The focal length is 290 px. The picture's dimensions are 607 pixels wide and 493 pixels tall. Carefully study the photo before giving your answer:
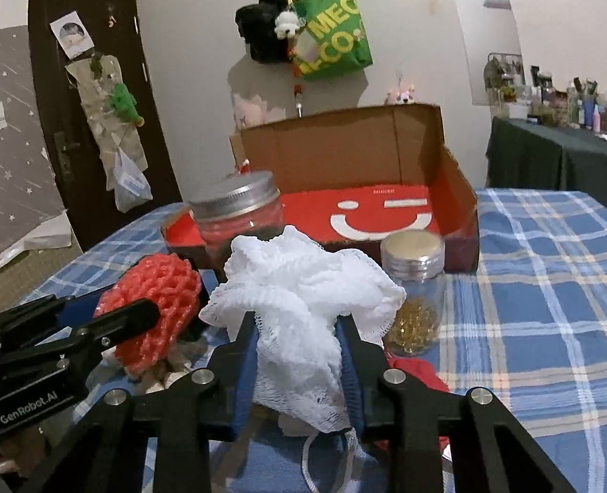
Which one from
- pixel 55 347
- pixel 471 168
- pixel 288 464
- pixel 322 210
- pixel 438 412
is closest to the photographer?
pixel 438 412

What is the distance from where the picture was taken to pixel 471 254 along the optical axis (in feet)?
0.775

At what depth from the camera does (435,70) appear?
1047 millimetres

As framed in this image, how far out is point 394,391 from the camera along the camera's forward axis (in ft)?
0.230

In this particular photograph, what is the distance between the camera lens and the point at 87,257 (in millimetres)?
485

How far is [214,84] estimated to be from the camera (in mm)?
1397

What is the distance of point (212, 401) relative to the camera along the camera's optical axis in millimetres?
70

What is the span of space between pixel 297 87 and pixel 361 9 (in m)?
0.510

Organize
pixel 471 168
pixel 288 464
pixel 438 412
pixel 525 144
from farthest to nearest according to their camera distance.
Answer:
pixel 471 168 → pixel 525 144 → pixel 288 464 → pixel 438 412

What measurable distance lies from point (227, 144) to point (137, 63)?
83.6 cm

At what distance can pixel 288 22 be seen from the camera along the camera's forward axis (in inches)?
36.78

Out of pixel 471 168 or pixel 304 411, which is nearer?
pixel 304 411

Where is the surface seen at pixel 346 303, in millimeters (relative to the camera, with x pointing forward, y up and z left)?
(110, -22, -16)

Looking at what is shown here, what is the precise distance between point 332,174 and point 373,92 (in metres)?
0.941

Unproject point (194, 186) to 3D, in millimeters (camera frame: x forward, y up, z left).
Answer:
(1784, 385, 705)

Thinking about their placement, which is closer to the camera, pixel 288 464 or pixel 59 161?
pixel 288 464

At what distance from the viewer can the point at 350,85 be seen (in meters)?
1.210

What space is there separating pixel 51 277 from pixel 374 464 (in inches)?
24.81

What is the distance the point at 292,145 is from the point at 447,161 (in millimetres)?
269

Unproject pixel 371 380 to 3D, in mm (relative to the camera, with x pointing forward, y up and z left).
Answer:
(77, -39, -20)

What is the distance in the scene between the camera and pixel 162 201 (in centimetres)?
167.6

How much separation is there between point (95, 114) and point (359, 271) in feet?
5.336

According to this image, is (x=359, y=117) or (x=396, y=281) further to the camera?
(x=359, y=117)
